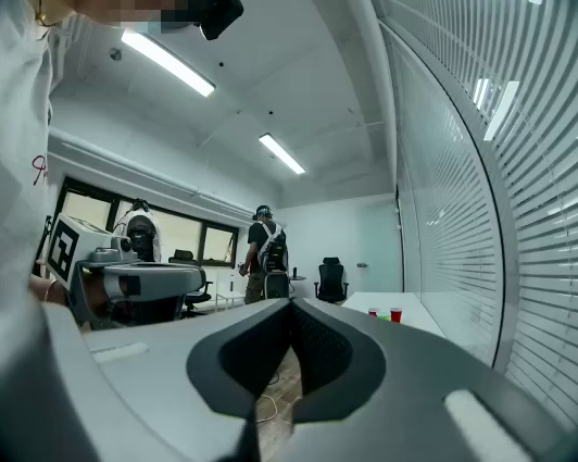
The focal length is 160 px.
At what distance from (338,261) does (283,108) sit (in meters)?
3.297

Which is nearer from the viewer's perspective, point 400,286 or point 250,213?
point 400,286

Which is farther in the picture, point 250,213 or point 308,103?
point 250,213

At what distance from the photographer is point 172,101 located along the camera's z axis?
1.992m

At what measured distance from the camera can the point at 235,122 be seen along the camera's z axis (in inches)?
104.94

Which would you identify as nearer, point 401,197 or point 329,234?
point 401,197

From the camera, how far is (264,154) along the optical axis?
3672mm

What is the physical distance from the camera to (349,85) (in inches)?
74.17

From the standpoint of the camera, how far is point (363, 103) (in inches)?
87.91

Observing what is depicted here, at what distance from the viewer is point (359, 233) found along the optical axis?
3527 millimetres

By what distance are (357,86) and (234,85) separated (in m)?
1.939

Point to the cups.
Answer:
[396,315]

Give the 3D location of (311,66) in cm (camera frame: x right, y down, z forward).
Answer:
(30.1, -226.3, 165.3)

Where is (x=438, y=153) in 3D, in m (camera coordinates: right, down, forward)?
(0.745, -0.371, 0.595)

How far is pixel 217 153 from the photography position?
329.2 centimetres

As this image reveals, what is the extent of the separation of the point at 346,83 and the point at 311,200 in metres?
2.913

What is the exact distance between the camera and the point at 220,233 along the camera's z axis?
388.1cm

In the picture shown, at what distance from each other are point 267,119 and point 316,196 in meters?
2.339
